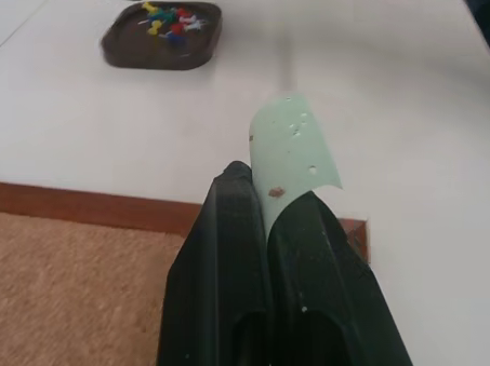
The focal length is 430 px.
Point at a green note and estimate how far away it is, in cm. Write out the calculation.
Pixel: (292, 149)
Opposite edges: (252, 174), (328, 148)
Apparent span = √((328 - 252)² + (174 - 148)²) = 80 px
Real span ≈ 1.6 cm
Distance = focal length × real span / apparent span = 430 × 1.6 / 80 = 8.6 cm
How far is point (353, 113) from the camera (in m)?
0.275
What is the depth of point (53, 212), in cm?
21.5
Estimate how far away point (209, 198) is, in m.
0.074
